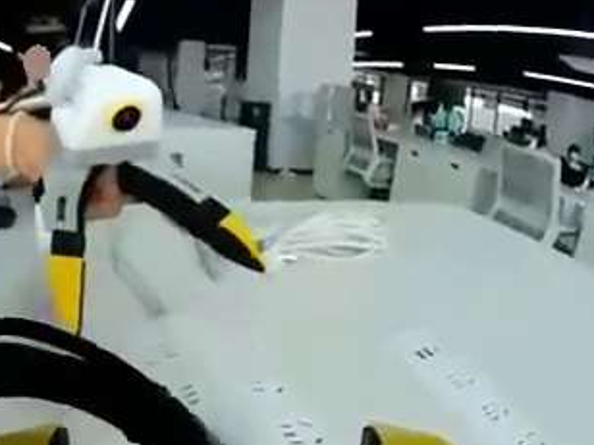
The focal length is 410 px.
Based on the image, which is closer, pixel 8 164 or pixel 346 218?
pixel 8 164

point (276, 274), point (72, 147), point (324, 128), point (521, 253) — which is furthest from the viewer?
point (324, 128)

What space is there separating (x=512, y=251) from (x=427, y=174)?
7.034ft

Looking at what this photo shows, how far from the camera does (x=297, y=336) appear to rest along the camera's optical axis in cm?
32.6

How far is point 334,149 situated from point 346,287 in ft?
11.468

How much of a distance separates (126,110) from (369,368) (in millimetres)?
260

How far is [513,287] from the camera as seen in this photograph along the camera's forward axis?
1.647ft

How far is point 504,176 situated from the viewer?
2.068 meters

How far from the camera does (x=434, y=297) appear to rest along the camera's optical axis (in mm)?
436

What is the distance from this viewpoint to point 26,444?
0.237 ft

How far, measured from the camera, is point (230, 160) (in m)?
2.174

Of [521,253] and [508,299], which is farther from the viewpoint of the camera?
[521,253]

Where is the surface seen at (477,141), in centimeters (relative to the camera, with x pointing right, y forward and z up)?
(170.5, 350.9, 76.7)

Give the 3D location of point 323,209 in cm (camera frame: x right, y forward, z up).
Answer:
(4.7, 72.9, 2.4)

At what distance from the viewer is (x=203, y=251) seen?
46.9cm

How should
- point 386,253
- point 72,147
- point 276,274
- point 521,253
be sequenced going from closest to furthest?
point 72,147, point 276,274, point 386,253, point 521,253

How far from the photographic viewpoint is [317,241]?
48.1 cm

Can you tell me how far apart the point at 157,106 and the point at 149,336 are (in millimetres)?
167

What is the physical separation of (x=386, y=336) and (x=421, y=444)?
10.21 inches

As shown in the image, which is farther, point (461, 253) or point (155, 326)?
point (461, 253)

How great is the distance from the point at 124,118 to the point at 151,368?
0.564 feet

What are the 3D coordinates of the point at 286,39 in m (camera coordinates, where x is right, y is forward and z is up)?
(-0.047, 4.385, 2.113)

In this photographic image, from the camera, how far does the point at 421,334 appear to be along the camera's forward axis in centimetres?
35.8
